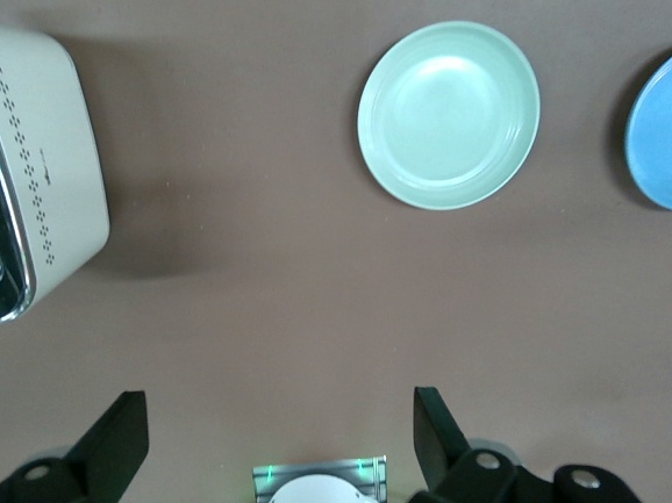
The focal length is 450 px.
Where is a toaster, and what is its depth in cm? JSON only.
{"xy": [22, 217], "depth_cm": 35.8}
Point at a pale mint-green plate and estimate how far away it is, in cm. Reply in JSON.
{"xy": [449, 116], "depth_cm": 50.4}
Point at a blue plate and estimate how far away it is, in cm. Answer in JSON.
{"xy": [652, 134], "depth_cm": 51.3}
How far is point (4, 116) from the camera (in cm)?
34.3
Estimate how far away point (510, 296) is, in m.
0.581
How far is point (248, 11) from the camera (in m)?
0.470
